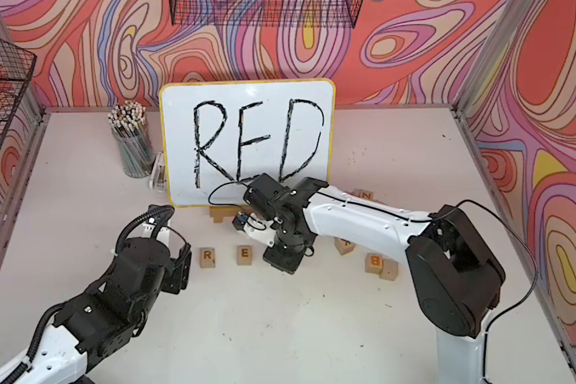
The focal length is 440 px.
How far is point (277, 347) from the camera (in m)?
0.837
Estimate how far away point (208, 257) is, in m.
0.918
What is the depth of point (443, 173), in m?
1.099
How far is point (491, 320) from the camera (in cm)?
54.2
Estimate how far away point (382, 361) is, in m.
0.833
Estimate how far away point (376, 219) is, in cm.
57.5
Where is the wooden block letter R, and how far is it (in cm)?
(207, 257), 91.8 cm
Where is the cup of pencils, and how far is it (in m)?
(128, 122), 0.947 m
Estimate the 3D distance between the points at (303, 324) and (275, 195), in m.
0.295
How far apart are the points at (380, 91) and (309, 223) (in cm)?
71.0
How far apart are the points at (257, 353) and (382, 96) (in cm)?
77.6
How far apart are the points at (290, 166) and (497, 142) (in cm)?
57.7
